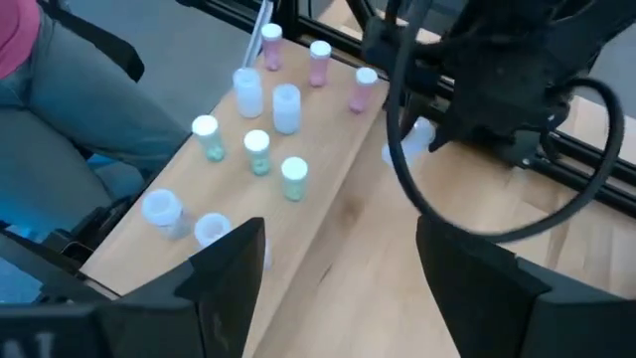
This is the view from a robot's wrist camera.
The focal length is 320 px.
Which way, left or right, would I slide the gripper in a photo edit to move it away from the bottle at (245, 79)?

right

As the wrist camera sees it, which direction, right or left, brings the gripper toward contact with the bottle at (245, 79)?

left

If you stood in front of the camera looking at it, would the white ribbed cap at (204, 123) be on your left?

no

